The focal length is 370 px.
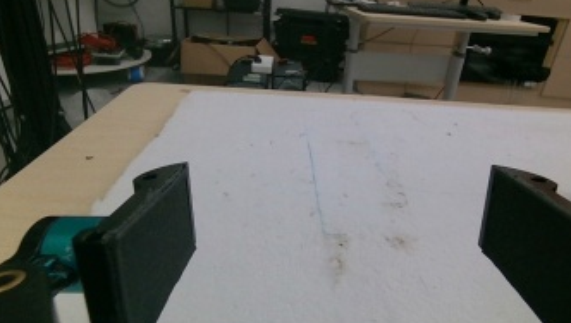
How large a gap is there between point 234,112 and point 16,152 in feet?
3.356

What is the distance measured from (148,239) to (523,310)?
0.183m

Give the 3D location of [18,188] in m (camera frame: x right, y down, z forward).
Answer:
(-0.194, 0.019, 0.277)

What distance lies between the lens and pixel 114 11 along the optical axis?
9.528ft

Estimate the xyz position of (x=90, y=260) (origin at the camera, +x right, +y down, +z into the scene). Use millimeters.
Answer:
(-34, 17, 65)

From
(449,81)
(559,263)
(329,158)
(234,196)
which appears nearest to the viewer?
(559,263)

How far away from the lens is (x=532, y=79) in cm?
248.6

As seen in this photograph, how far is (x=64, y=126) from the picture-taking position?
1.199 metres

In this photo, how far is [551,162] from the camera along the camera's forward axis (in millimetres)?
326

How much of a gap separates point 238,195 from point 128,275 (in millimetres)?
186

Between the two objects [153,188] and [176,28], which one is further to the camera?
[176,28]

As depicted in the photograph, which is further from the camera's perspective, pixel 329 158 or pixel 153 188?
pixel 329 158

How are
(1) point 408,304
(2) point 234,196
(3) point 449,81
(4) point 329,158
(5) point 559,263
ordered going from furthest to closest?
(3) point 449,81 → (4) point 329,158 → (2) point 234,196 → (1) point 408,304 → (5) point 559,263

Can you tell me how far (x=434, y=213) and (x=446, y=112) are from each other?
0.749ft

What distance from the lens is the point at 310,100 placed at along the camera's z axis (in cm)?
44.4

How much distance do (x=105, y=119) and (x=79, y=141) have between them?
5.7cm

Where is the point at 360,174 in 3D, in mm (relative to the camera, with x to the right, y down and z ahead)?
(58, 10, 288)

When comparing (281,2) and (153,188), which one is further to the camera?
(281,2)

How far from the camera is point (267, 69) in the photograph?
1.639 m

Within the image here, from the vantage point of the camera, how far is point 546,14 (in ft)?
7.781

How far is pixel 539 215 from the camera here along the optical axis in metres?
0.078

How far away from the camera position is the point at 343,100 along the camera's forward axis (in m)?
0.450

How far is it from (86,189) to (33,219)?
41 millimetres
